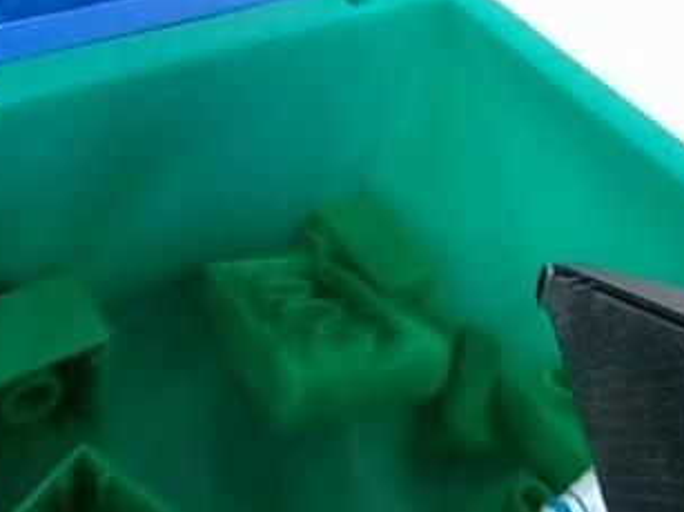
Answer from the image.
Work out how much farther the spot at pixel x=139, y=404 lies from the camera than the spot at pixel x=611, y=323 does. Tell me briefly. Answer: 10.4 cm.
Tell me how far into the scene the spot at pixel x=239, y=346 sits, measured from the camera. Tell me briefly. Answer: About 20.3 cm from the camera.
Camera-wise, the spot at pixel x=32, y=486 or the spot at pixel x=480, y=34, which is closer? Tell me briefly. Answer: The spot at pixel x=32, y=486 is nearer.
Using depth, how far is the spot at pixel x=32, y=486 from the spot at pixel x=611, y=323? Tell me briefly. Answer: Estimated: 13.1 cm.
Range to the spot at pixel x=462, y=508? Tell me briefly. Answer: It's 20.1 cm away.
